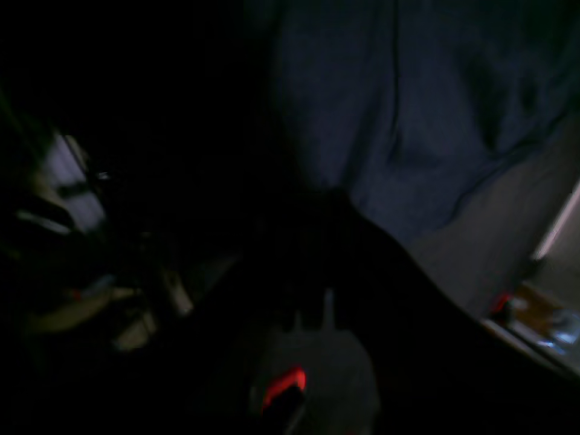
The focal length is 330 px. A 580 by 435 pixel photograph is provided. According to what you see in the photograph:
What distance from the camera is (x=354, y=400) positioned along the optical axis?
359mm

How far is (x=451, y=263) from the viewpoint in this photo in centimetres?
37.0

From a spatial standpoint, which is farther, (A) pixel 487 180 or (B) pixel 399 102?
(A) pixel 487 180

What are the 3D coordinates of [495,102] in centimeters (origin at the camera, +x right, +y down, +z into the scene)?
(15.3, -8.6, 23.1)

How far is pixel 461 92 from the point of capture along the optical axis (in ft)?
0.667

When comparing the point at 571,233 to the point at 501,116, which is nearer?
the point at 501,116

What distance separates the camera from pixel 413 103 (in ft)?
0.600

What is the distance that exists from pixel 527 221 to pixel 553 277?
407 millimetres

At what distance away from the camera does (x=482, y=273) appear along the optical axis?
486 mm

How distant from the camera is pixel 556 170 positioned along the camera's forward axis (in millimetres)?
422

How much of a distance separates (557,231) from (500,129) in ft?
2.082

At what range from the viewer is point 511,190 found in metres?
0.353

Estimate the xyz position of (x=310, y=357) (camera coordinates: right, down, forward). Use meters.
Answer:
(0.019, 0.120, 0.281)

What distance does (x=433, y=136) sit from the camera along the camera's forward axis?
0.691 ft

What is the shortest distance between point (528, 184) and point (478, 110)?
0.222 metres

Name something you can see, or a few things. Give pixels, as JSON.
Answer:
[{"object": "t-shirt", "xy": [394, 121]}]

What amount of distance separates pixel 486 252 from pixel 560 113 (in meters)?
0.198

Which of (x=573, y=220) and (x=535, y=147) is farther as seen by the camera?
(x=573, y=220)
